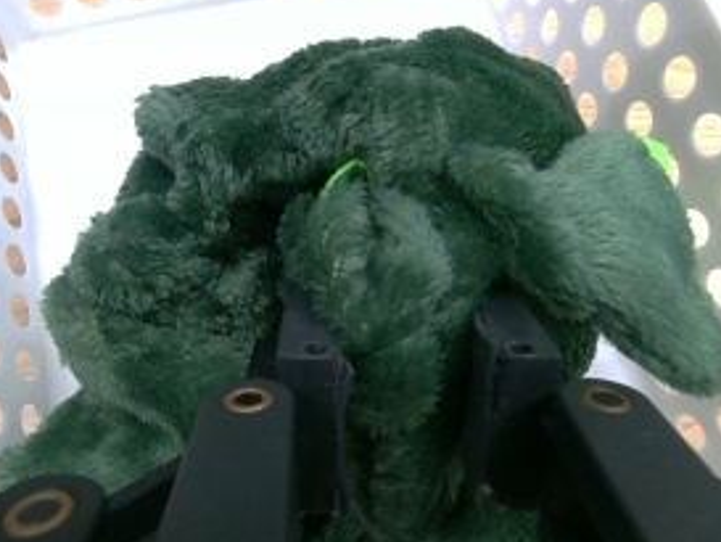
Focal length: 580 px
[request] From the spot at pixel (77, 329), how far is the dark green plush cloth at (384, 212) in centimetres? Roughly is fine.
[reply] Approximately 6 centimeters
[request] Depth estimate for the small bright green tag at (344, 175), please. Measure in centimetres. Roughly is fine.
[reply] Approximately 9 centimeters
[request] please estimate depth for the dark green plush cloth at (384, 212)
Measure in centimetres. Roughly is fine.
[reply] Approximately 9 centimeters
[request] How much extra depth does the spot at pixel (545, 22) have over the spot at pixel (614, 442) in centimetres? Roughly is fine.
[reply] Approximately 10 centimeters
[request] Checking: how far is the small bright green tag at (344, 175) from the spot at pixel (614, 442) in centimetres? Roughly is fine.
[reply] Approximately 5 centimeters
[request] Please report the distance between the lens and the spot at pixel (209, 276). Measure in centimetres. Roughly is fine.
[reply] Approximately 10 centimeters
[request] How far does the camera sit from the spot at pixel (273, 128) in centimetres? Roughly is fine.
[reply] Approximately 9 centimeters
[request] What's the camera's distance to the spot at pixel (77, 329) in centimetres? Roughly is fine.
[reply] Approximately 10 centimeters
